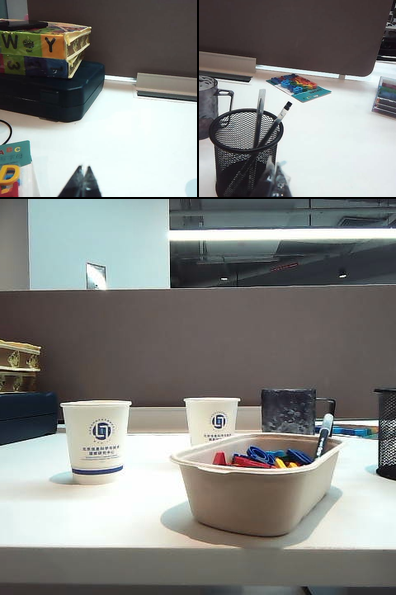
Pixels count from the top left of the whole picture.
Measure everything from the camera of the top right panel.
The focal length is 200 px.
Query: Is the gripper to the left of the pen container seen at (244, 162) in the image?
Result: Nope.
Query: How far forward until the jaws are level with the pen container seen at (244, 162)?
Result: 0.087 m.
